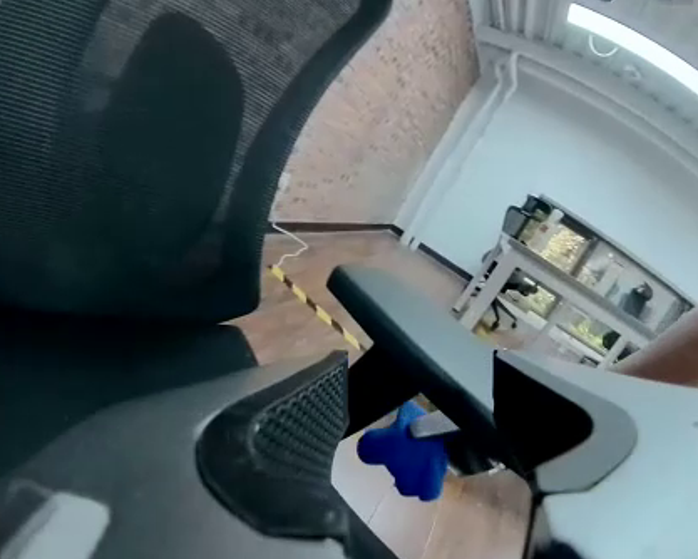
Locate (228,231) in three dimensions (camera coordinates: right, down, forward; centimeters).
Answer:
(-13.5, -4.8, 27.9)

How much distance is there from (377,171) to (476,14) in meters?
1.85

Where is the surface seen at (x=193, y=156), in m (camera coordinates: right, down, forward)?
(-0.160, -0.112, 0.227)

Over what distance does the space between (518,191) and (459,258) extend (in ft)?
3.45

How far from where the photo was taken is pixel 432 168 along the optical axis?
274.7cm

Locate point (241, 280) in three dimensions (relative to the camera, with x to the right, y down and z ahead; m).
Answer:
(-0.134, 0.004, 0.323)

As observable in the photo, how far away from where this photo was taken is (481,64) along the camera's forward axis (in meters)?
2.04

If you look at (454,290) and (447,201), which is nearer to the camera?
(454,290)

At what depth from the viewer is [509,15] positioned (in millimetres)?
1214

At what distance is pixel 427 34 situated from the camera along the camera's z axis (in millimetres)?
1280

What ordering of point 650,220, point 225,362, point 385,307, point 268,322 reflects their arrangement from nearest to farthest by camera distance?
1. point 385,307
2. point 225,362
3. point 268,322
4. point 650,220

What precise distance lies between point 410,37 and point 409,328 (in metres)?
2.01

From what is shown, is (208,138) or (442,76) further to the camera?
(442,76)

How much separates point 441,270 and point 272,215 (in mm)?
1890

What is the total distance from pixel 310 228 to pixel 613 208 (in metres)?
3.22

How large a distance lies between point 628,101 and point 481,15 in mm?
1684

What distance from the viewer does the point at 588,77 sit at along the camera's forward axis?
1140mm

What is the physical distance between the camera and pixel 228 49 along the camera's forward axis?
0.19m

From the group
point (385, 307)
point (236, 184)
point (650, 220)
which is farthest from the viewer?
point (650, 220)

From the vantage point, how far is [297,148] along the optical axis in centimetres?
137.9

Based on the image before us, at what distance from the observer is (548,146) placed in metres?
1.96

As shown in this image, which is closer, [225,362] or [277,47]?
[277,47]

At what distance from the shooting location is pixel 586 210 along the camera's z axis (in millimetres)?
1921
